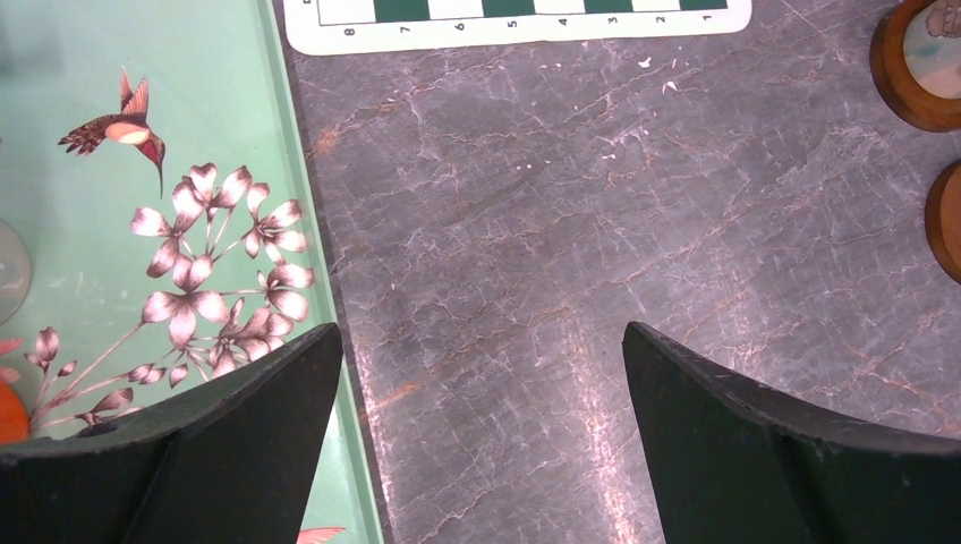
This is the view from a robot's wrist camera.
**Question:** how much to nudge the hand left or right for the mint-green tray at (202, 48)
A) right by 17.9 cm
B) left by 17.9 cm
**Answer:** B)

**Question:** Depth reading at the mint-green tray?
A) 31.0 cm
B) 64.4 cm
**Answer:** A)

